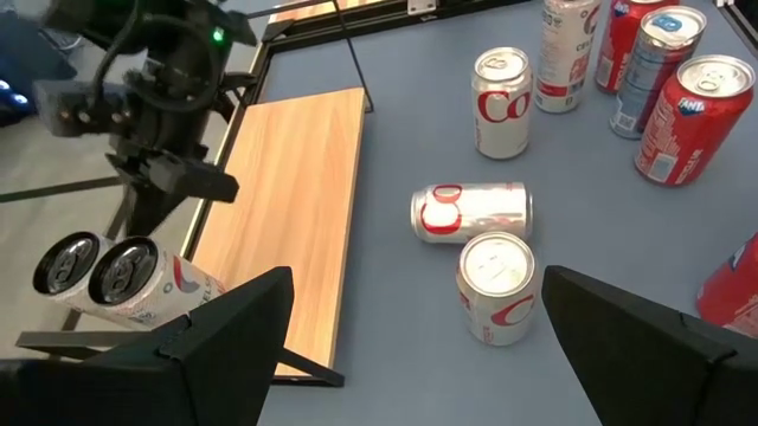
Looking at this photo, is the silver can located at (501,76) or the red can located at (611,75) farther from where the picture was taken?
the red can

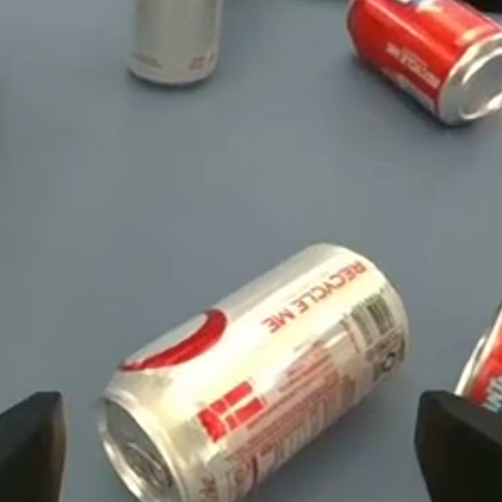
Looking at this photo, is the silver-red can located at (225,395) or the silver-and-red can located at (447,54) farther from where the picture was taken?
the silver-and-red can

